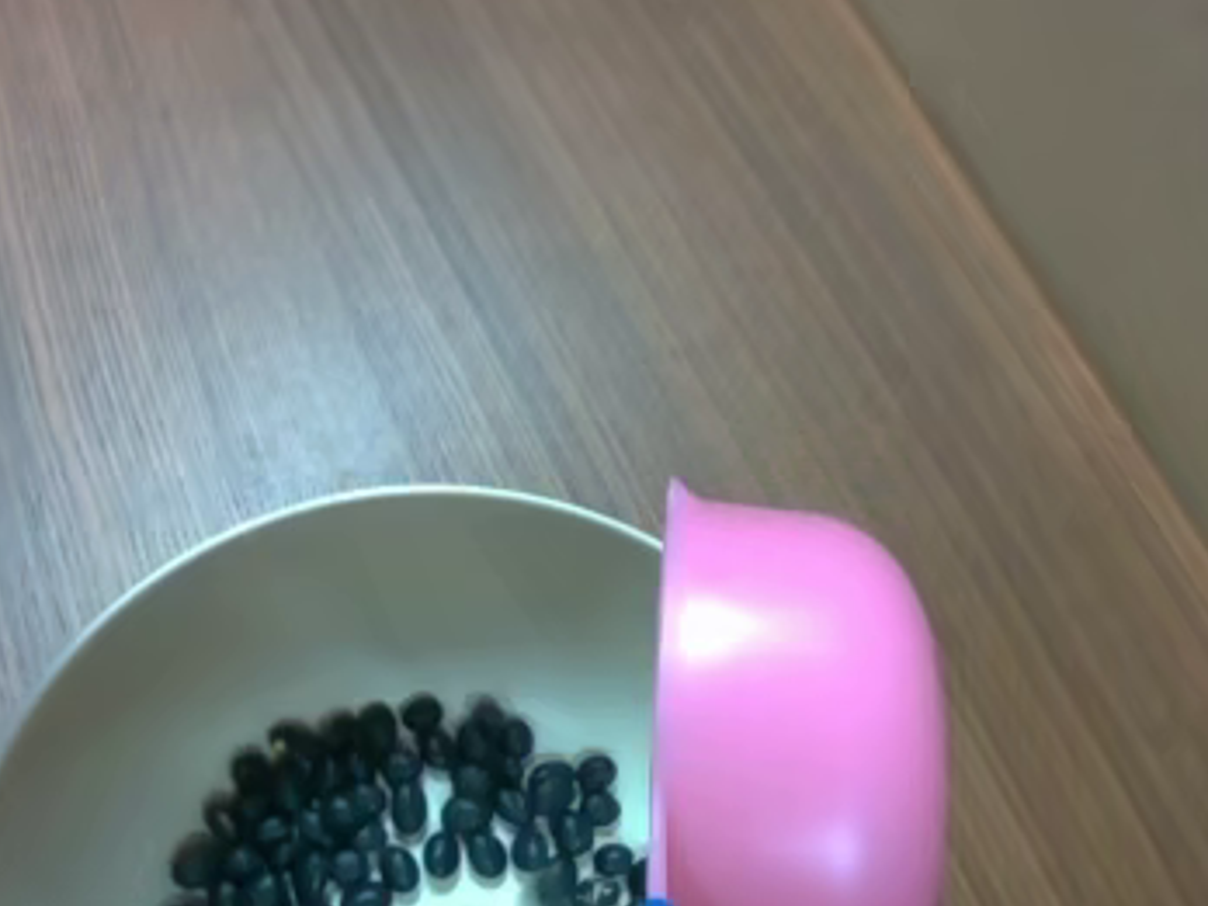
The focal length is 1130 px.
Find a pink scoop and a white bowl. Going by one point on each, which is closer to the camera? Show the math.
Pink scoop: at (800, 671), depth ≈ 13.2 cm
White bowl: at (390, 595), depth ≈ 25.2 cm
Depths: 13.2 < 25.2
Answer: pink scoop
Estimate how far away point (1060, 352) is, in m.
0.456
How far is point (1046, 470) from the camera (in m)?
0.424
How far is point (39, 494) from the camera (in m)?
0.319
